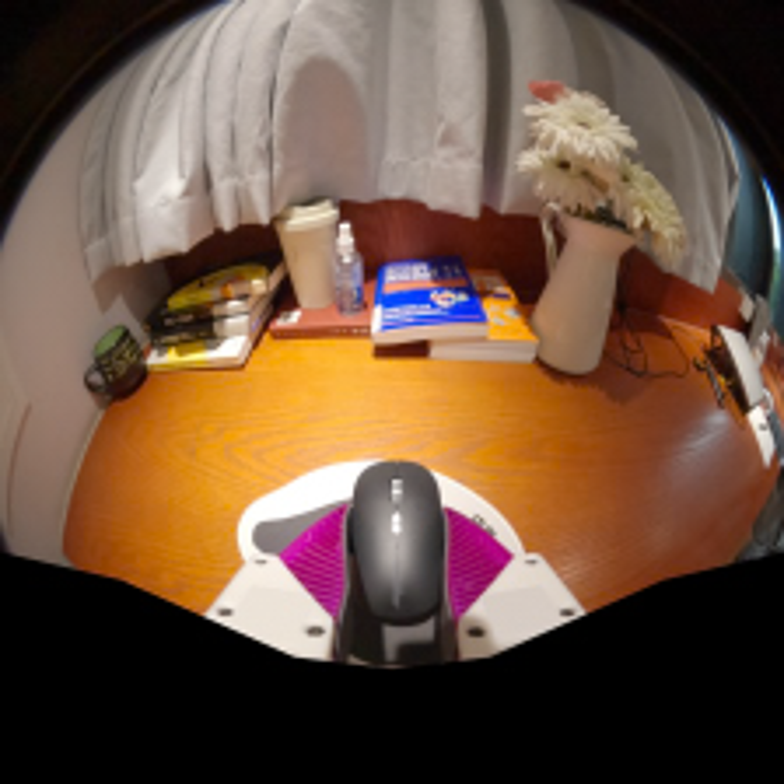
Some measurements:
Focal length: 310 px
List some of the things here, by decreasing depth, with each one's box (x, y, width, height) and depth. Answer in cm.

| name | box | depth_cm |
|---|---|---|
| red book | [270, 280, 104, 60] | 43.4 |
| blue book | [371, 256, 115, 87] | 41.6 |
| yellow book | [168, 259, 112, 53] | 40.2 |
| yellow book | [430, 270, 109, 90] | 39.1 |
| clear spray bottle | [336, 220, 28, 95] | 38.3 |
| beige travel cup | [273, 200, 67, 108] | 35.4 |
| white pitcher vase | [532, 206, 102, 168] | 34.4 |
| white flower | [518, 150, 88, 60] | 21.6 |

